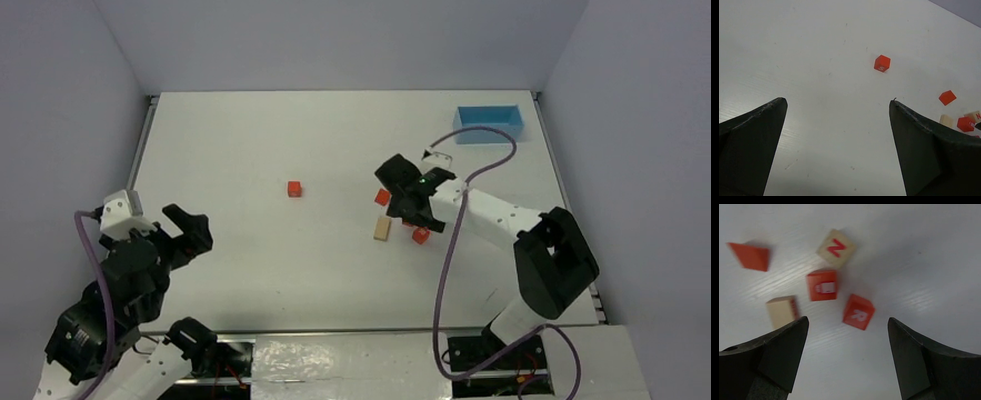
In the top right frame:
Q: check: width of the lone red cube seen at [882, 63] < 18 mm?
A: no
Q: Compute the depth of the lone red cube seen at [882, 63] in camera coordinates. I need it in millimeters. A rough figure will do. Use a full sentence.
A: The z-distance from the camera to the lone red cube seen at [882, 63] is 471 mm.
Q: How much distance separates the camera from the block group seen at [966, 124] (millimeters)? A rough figure will do. Use a full sentence.
A: Relative to the camera, the block group seen at [966, 124] sits at a depth of 509 mm.
